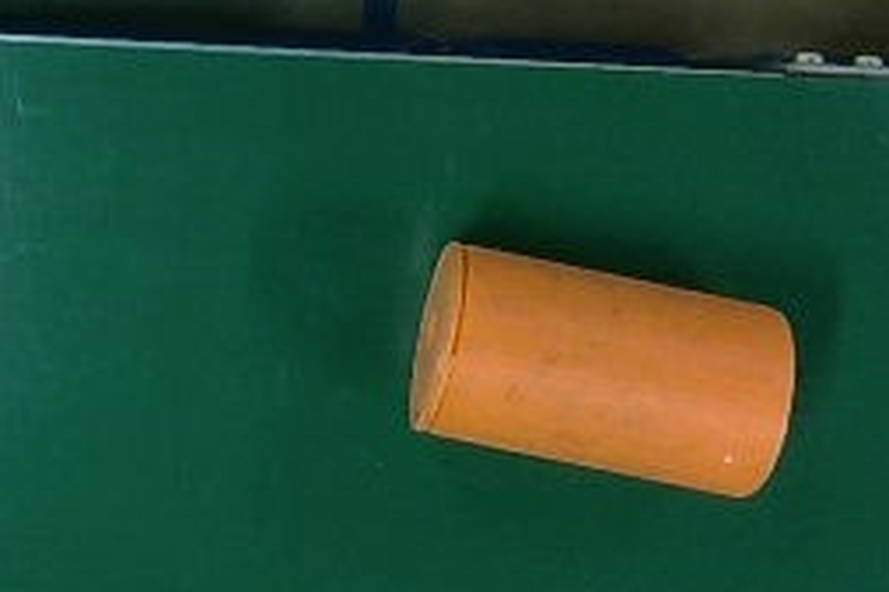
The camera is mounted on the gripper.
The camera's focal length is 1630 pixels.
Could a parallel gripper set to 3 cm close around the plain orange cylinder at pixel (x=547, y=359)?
no
